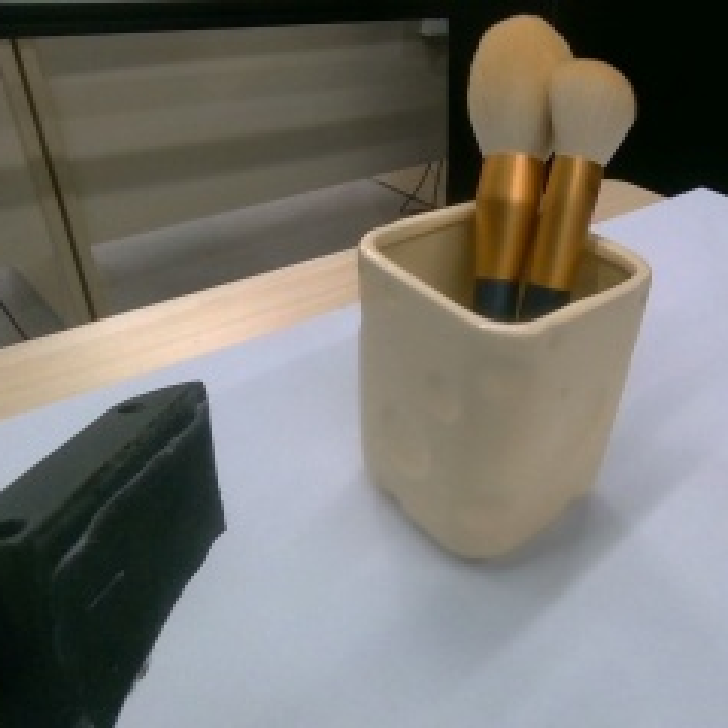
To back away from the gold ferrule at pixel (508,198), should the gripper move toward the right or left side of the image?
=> Left
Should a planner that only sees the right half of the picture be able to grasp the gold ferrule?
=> Yes
